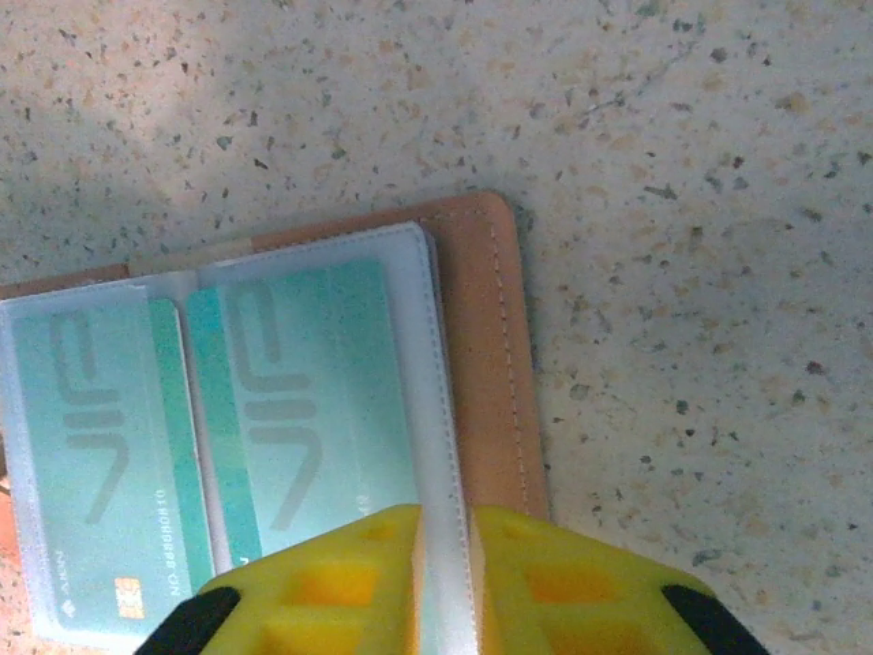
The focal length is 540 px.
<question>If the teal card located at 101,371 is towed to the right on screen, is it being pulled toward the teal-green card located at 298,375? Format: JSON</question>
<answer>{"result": "yes"}</answer>
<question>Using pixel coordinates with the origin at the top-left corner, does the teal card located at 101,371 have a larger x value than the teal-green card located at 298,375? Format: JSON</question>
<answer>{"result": "no"}</answer>
